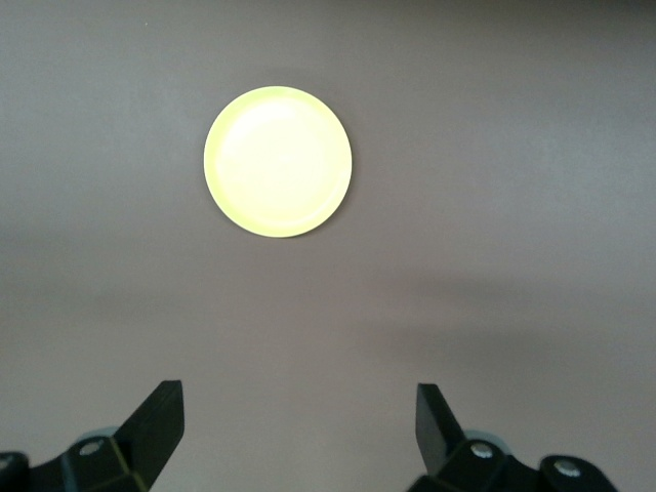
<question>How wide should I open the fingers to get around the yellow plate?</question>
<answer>186 millimeters</answer>
